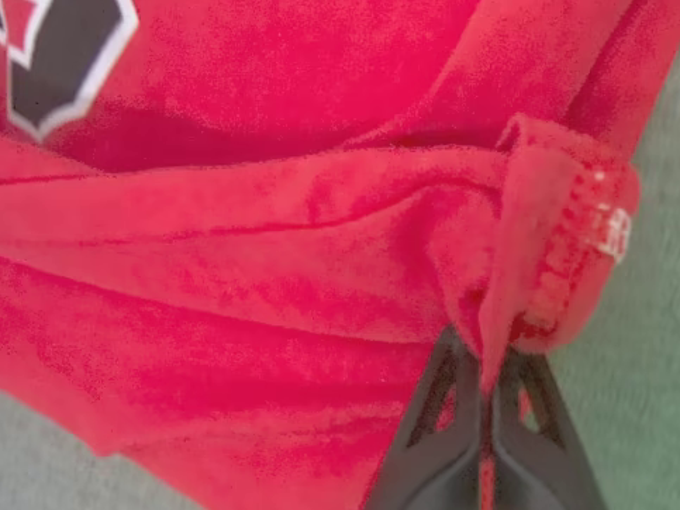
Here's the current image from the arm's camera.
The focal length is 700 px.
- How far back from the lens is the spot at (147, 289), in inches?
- approximately 5.9 in
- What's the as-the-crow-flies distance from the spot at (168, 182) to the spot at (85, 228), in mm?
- approximately 23 mm
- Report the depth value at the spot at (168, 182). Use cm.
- approximately 13.7 cm
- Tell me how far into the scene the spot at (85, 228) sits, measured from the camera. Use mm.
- approximately 149 mm
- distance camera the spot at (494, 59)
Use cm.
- approximately 11.3 cm
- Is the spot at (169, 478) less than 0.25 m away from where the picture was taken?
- yes
